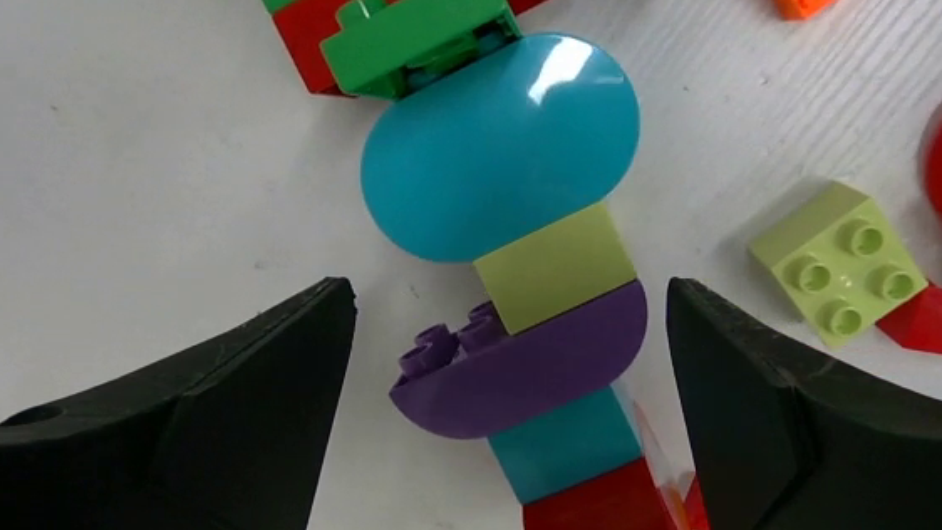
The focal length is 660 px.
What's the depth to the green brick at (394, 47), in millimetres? 110
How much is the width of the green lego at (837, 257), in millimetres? 30
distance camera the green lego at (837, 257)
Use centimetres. 17.2
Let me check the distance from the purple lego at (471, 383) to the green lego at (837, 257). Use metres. 0.101
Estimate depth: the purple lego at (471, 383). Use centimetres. 14.8
